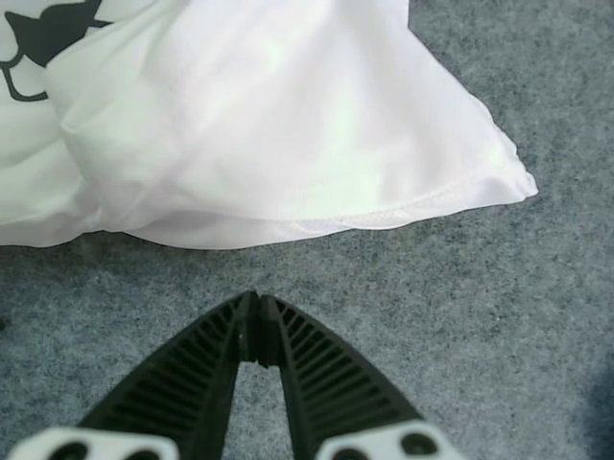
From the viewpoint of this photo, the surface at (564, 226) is 180 millimeters away.
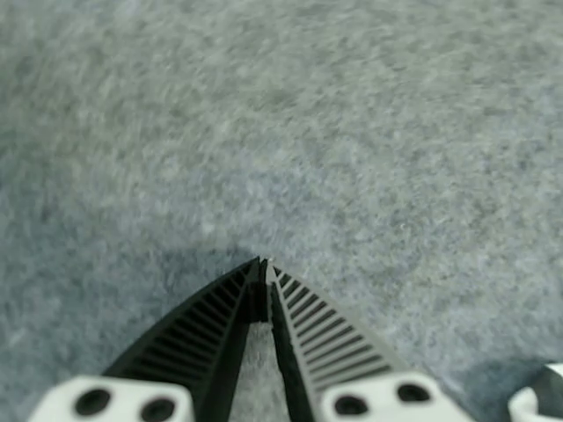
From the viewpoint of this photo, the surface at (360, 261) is 128 millimeters away.
